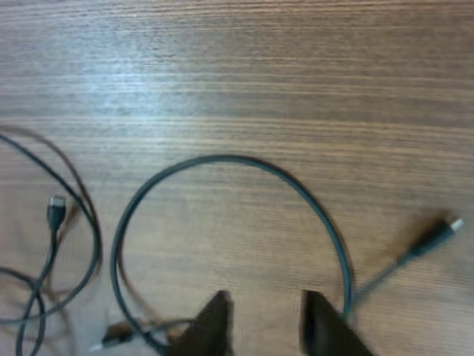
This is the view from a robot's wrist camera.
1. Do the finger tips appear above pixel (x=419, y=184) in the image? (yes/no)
No.
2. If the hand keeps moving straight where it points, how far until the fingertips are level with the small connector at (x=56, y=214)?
Roughly 11.7 cm.
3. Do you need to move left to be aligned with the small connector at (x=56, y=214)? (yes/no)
Yes
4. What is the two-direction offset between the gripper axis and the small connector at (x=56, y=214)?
Left by 14.2 cm, down by 3.7 cm.
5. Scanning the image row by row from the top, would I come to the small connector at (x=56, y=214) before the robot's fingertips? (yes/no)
Yes.
